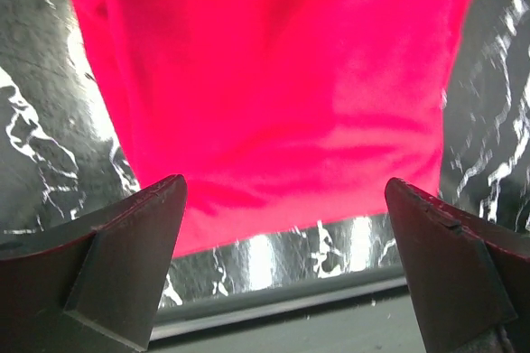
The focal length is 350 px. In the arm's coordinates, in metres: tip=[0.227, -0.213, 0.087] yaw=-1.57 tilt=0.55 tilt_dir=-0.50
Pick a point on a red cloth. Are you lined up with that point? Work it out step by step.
Red cloth: pixel (272, 57)
Spot straight below the gripper: (262, 144)
Error right in the picture ~ 0.006 m
Error up in the picture ~ 0.046 m
Picture right, in the arm's axes = (cos(yaw), sin(yaw)) = (cos(-1.57), sin(-1.57)) = (0.001, -1.000)
Picture up, in the arm's axes = (-sin(yaw), cos(yaw)) = (1.000, 0.001)
Move = error right * picture right + error up * picture up = 0.006 * (0.001, -1.000) + 0.046 * (1.000, 0.001) = (0.046, -0.006) m
Goal = tip + move = (0.227, -0.213) + (0.046, -0.006) = (0.273, -0.219) m
Distance to move = sqrt(0.046**2 + (-0.006)**2) = 0.046 m
Lined up (within 0.02 m)? 0.046 >= 0.02, so no
